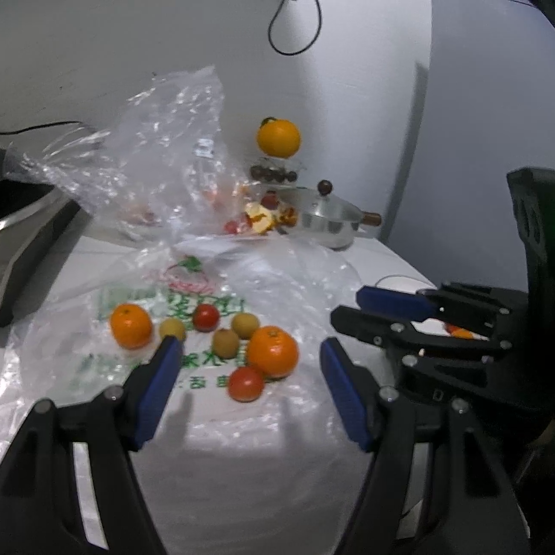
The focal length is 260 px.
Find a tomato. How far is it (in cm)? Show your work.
Position in the image: (244, 386)
Edge pixels: (227, 384), (264, 384)
Size in pixels = 264 - 227 = 37 px
Actual size ~ 2.8 cm
Distance = focal length * actual size / size in pixels = 260 * 2.8 / 37 = 19.7 cm
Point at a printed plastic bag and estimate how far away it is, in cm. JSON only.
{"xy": [159, 174], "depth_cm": 30.9}
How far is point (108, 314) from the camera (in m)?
0.234
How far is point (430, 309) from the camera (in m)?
0.138
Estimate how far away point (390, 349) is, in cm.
10.8
